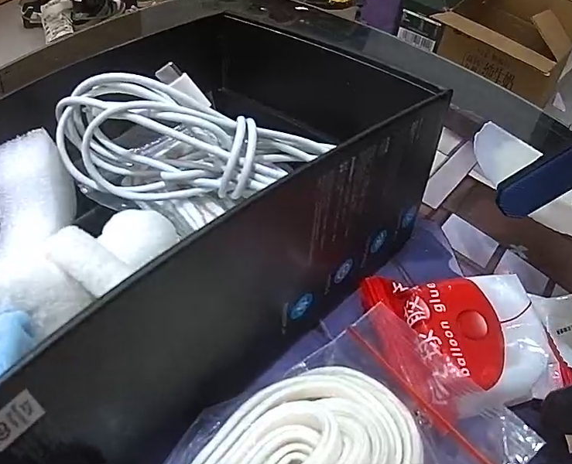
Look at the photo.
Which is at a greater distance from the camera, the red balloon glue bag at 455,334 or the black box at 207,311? The red balloon glue bag is the farther one.
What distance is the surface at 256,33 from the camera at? 201 millimetres or so.
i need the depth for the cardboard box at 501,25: It's 1314 millimetres away.
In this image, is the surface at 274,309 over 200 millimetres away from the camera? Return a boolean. False
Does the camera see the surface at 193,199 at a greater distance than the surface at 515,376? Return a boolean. True
